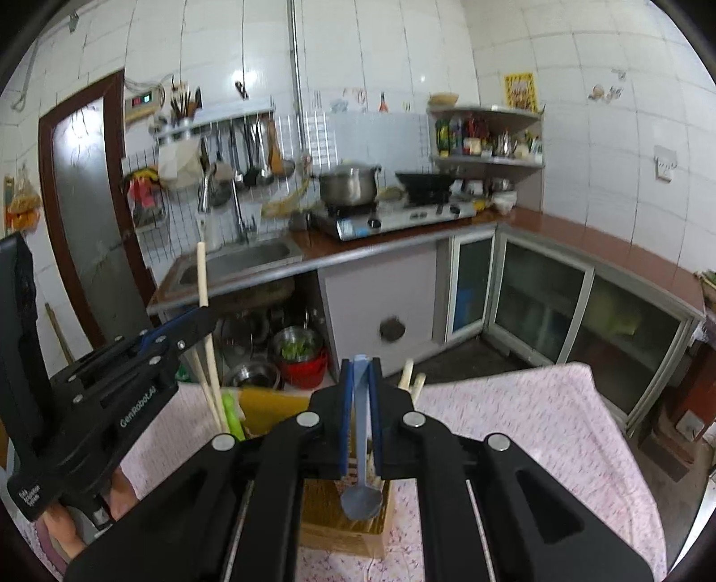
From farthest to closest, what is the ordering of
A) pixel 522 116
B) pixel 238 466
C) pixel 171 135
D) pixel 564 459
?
pixel 522 116 → pixel 171 135 → pixel 564 459 → pixel 238 466

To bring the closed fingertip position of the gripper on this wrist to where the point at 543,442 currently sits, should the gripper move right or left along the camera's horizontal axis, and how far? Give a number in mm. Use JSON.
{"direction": "right", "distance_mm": 245}

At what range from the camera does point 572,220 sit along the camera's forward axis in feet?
4.12

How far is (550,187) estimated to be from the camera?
1.33 metres

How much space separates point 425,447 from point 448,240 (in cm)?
117.9

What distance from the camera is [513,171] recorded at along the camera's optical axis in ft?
5.05

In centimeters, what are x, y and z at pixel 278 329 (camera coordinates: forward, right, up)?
(133.5, -40.2, -17.6)

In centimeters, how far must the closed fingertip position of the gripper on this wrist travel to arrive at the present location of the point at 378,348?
118.5

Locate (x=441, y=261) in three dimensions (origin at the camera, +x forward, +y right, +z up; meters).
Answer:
(1.229, 0.379, 0.151)

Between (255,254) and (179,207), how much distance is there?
21.66 inches

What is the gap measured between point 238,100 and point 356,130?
662mm

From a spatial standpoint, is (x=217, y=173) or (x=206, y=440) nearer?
(x=206, y=440)

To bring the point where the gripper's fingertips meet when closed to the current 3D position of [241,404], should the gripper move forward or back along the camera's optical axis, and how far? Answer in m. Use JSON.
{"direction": "forward", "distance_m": 0.072}

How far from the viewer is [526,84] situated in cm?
113.9

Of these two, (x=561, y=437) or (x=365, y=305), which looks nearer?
(x=561, y=437)

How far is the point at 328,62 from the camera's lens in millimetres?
1088

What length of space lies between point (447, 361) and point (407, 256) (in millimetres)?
672

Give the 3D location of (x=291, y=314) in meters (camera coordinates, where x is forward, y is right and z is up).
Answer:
(1.395, -0.350, -0.106)

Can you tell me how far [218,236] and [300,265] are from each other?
2.059 feet

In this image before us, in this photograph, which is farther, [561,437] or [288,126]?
[288,126]

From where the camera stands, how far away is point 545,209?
142.7cm

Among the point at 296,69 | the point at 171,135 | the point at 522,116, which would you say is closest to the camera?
the point at 171,135

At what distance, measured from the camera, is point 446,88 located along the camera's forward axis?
55.65 inches

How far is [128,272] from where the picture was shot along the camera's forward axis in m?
1.11

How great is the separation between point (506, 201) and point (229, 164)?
1.58 m

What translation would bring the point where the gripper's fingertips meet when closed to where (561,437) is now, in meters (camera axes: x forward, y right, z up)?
(0.131, 0.274, -0.159)

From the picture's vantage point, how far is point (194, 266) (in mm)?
1014
